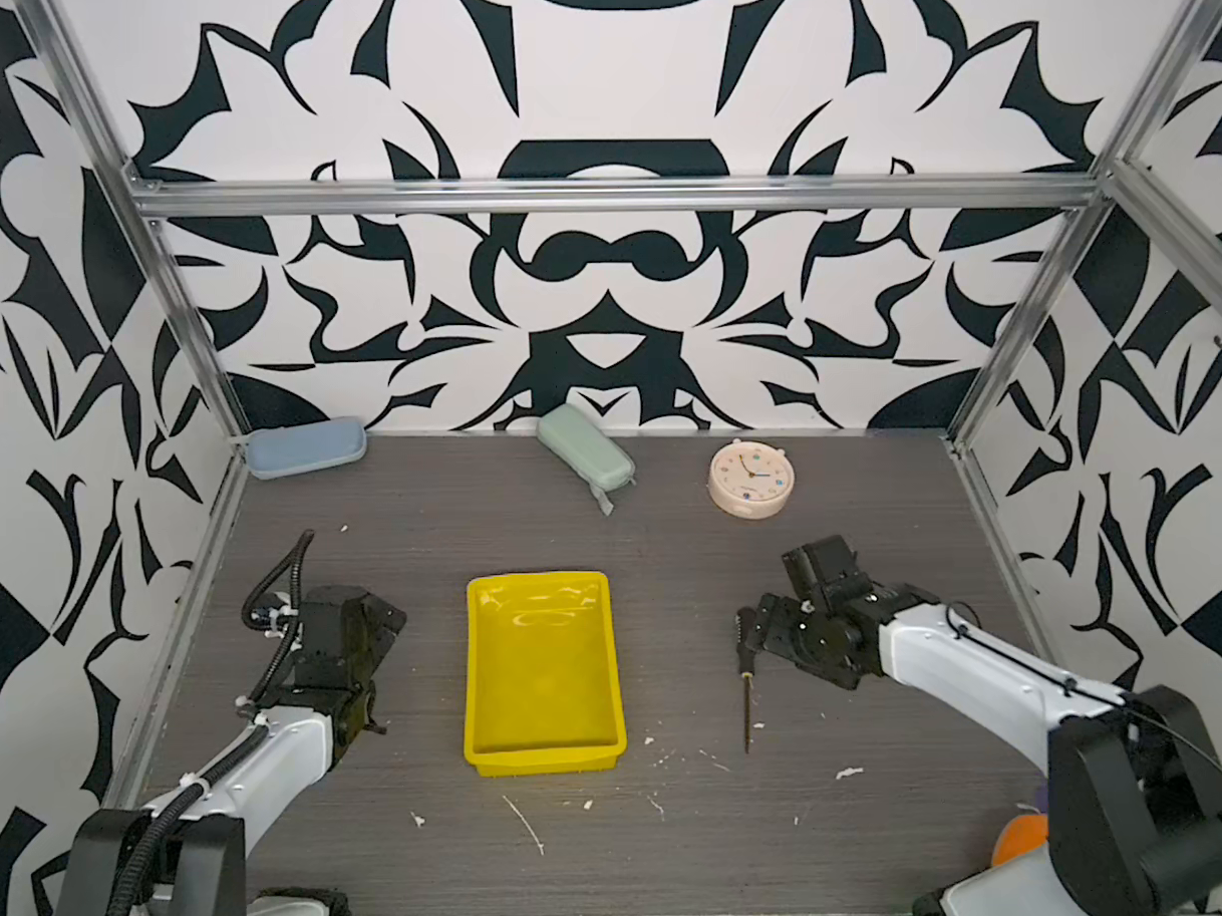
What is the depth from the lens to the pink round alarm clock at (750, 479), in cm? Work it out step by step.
Edges: (705, 479), (796, 479)
True size ≈ 13.7 cm
Size in the image = 796 − 705 = 91 px
Focal length ≈ 760 px
Depth = focal length × true size ÷ size in the image = 760 × 13.7 ÷ 91 = 114.4 cm
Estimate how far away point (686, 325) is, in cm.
113.3
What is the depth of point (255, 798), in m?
0.519
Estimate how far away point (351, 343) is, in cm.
115.7
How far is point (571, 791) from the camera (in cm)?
87.6
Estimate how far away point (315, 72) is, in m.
0.855
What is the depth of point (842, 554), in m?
0.734
